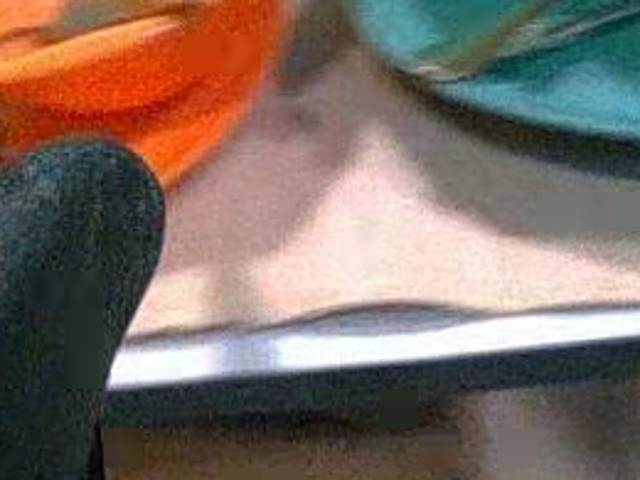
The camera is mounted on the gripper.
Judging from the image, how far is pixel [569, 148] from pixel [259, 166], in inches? Somewhere around 3.7 inches.
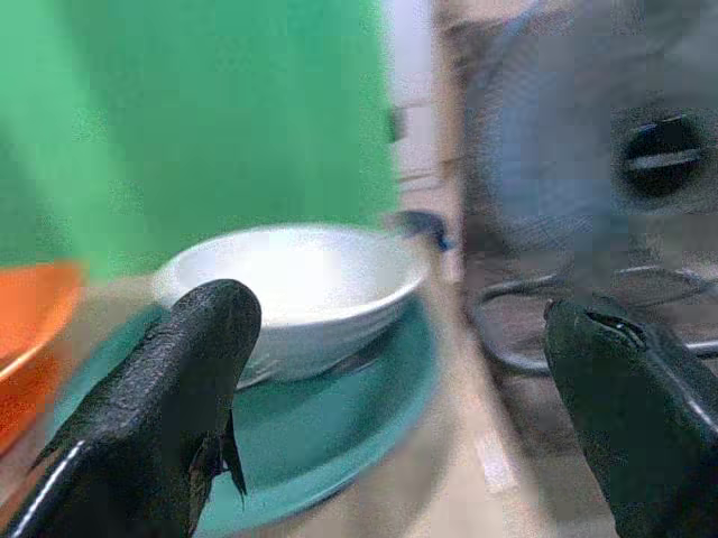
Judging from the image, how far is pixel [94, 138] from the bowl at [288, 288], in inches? Somewhere around 9.4 inches.
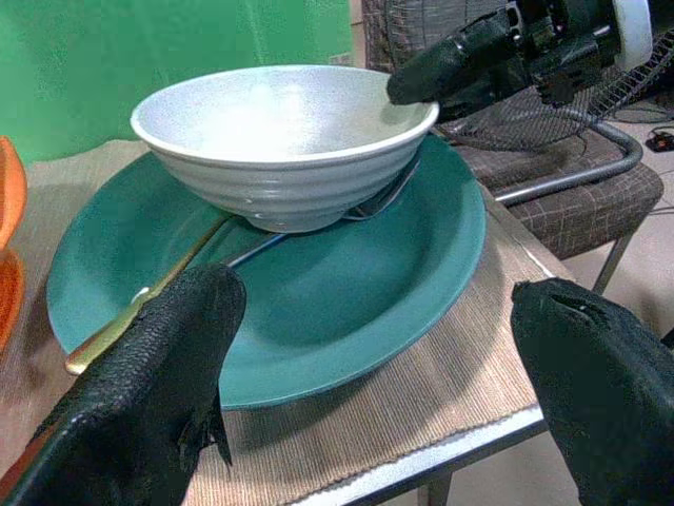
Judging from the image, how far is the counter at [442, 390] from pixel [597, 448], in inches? Somewhere around 4.2 inches.
